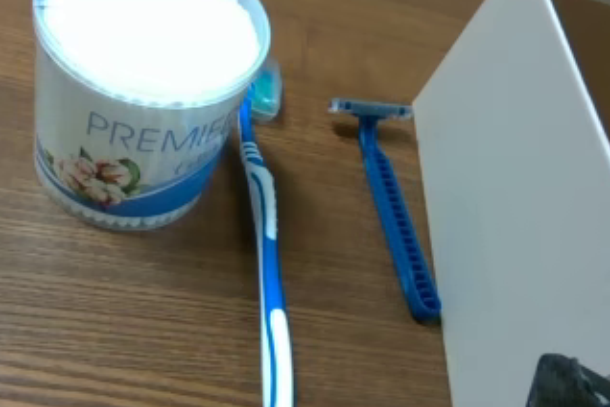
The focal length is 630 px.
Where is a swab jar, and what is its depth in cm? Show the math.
Position in the image: (148, 18)
Edges: (35, 83), (248, 83)
Apparent span = 248 - 35 = 213 px
Real span ≈ 7.1 cm
Depth = focal length * real span / apparent span = 630 * 7.1 / 213 = 21.0 cm
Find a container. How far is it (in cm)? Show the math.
Position in the image: (127, 146)
Edges: (35, 83), (248, 83)
Apparent span = 248 - 35 = 213 px
Real span ≈ 7.1 cm
Depth = focal length * real span / apparent span = 630 * 7.1 / 213 = 21.0 cm
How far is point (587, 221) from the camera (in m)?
0.190
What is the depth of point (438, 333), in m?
0.260
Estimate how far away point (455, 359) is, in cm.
24.6
